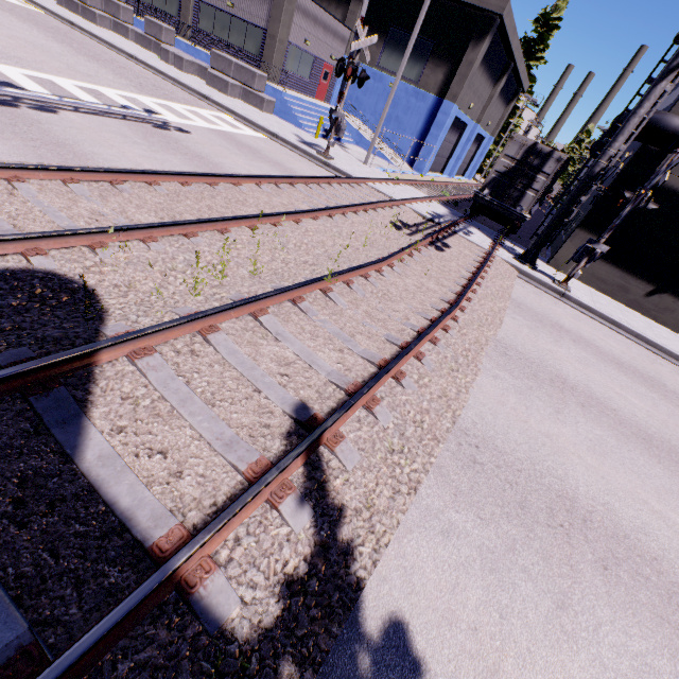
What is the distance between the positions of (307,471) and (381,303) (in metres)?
4.30

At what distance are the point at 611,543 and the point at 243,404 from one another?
495cm

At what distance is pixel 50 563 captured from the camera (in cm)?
216

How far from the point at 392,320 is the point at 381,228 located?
581 centimetres

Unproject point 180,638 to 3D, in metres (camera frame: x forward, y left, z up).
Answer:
(2.12, 0.99, -1.87)

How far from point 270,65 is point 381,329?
24652 millimetres

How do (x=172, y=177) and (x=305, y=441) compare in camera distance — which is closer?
(x=305, y=441)

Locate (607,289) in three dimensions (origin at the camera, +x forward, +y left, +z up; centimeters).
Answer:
(1565, -1235, 232)

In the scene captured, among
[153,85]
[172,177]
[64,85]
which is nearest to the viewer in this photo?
[172,177]

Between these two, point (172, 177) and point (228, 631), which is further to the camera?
point (172, 177)

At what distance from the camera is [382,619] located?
109 inches

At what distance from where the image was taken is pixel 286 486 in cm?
303

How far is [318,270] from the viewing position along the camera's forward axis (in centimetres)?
711

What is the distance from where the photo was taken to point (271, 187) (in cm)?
1011

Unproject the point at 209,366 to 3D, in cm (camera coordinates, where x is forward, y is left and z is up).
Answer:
(395, 151, -32)

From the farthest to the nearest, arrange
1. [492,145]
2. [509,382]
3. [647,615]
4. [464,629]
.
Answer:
[492,145]
[509,382]
[647,615]
[464,629]

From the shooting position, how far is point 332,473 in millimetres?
3443

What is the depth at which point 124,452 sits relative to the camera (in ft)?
9.39

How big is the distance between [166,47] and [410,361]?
2786 centimetres

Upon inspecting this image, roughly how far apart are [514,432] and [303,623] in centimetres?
427

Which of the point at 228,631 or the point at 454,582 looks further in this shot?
the point at 454,582

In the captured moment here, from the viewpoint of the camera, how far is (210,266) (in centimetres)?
568

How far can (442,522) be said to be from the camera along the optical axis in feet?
12.1
